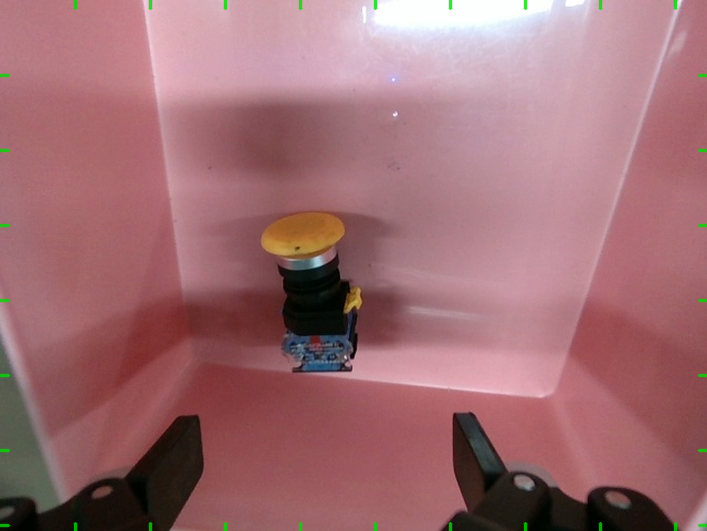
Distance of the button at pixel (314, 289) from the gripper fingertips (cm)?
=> 6.2 cm
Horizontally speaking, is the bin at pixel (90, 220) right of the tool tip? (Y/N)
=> N
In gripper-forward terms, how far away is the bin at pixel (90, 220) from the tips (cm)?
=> 1.6 cm
